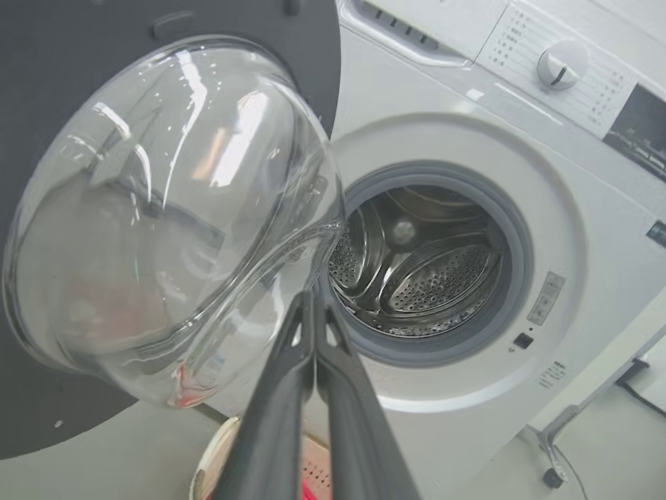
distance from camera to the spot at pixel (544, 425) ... 47.4 inches.
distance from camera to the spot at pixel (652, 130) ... 16.0 inches.
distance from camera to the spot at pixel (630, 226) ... 17.5 inches.
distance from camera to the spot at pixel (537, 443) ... 49.6 inches.
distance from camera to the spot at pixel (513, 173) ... 18.0 inches.
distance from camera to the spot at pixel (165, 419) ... 23.6 inches.
